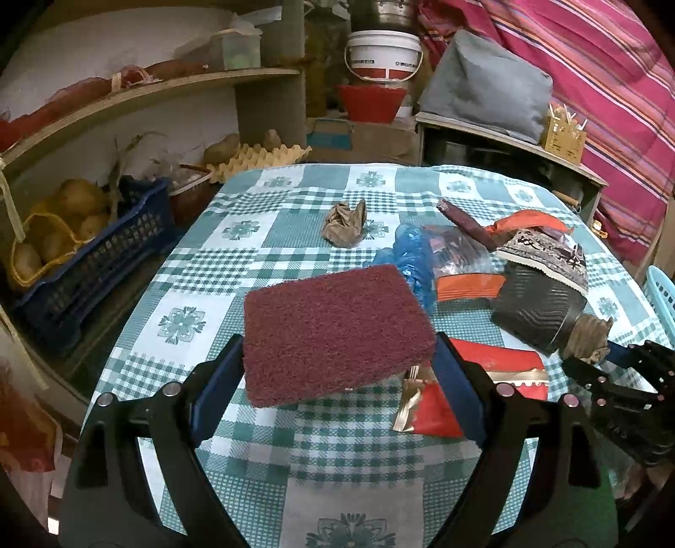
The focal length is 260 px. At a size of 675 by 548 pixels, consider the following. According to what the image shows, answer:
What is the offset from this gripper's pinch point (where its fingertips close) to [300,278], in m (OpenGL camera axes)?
(-0.034, 0.026, -0.113)

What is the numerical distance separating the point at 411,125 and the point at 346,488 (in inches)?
34.21

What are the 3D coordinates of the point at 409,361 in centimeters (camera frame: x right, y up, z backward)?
(3.0, -3.8, -9.9)

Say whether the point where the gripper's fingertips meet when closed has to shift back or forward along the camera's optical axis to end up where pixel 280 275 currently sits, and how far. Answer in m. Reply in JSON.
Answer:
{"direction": "forward", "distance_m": 0.116}

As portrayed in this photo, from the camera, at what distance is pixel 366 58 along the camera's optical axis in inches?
29.08

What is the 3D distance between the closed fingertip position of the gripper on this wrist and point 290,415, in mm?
66

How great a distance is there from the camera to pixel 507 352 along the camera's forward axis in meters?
0.152

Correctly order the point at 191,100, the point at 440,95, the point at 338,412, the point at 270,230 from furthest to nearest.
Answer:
the point at 440,95 > the point at 191,100 > the point at 270,230 > the point at 338,412

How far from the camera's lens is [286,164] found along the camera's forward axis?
64.7 cm

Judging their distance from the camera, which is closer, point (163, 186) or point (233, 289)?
point (233, 289)

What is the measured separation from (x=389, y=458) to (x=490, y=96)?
3.267 ft

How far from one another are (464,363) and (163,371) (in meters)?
0.203

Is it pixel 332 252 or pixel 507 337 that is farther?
pixel 332 252

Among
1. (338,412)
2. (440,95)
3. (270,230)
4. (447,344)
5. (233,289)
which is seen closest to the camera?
(447,344)

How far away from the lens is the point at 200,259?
0.874 ft

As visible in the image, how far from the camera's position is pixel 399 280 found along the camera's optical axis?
13.1 cm

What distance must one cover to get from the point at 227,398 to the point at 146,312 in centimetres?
18.9

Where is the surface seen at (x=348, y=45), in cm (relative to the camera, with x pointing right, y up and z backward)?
(4.5, 87.7, -74.5)

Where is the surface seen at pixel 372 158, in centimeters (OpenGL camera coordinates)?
(10.5, 33.1, -73.0)

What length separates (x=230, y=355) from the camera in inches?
3.62

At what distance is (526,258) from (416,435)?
0.171 meters

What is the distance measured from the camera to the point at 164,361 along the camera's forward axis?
0.545 feet

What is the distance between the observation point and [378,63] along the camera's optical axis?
733 millimetres

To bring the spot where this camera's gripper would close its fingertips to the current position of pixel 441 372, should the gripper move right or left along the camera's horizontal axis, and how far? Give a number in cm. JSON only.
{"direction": "right", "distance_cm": 4.3}

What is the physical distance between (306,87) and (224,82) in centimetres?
26.1

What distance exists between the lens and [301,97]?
656 millimetres
